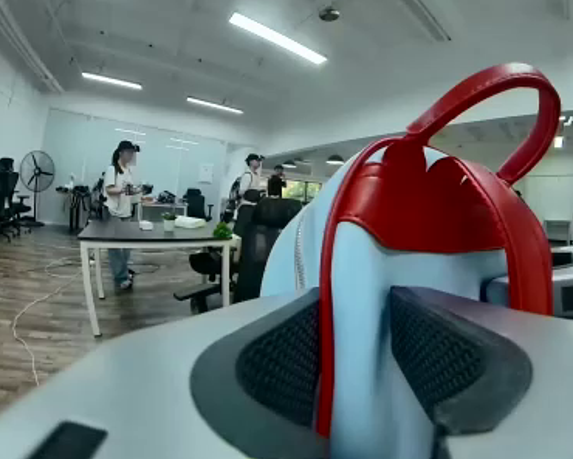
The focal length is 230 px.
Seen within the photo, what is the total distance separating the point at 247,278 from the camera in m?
1.479

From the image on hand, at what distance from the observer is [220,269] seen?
2.428 meters

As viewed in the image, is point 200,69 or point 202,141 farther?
point 202,141

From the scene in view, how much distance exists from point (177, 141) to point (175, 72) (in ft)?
5.457

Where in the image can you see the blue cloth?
(370, 396)

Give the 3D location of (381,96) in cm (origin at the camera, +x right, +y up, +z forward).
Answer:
(143.6, 210.9, 310.1)

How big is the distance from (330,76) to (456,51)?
2697mm

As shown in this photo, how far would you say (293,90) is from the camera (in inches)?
207.87

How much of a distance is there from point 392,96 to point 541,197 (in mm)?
5855

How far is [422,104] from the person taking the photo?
2.529m

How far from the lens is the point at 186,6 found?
2631 mm

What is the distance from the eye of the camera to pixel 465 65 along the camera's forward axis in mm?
1878

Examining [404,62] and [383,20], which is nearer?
[383,20]

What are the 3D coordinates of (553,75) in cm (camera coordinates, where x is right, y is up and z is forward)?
(276.8, 154.6, 103.7)

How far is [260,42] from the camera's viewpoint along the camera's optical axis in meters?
3.430

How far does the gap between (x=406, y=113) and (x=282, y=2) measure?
2.413 m

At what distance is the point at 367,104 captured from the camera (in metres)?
3.361

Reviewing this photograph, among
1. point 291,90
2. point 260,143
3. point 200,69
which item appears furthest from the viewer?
point 260,143
